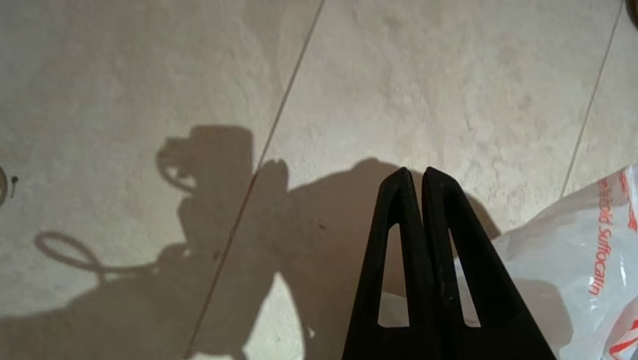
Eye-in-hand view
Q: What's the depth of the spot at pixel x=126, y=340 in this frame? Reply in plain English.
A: Looks like 0.458 m.
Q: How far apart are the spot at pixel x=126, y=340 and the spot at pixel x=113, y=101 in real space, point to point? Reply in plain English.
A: Somewhere around 0.224 m.
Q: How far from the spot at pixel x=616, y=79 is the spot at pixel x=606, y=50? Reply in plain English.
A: Somewhere around 0.036 m.
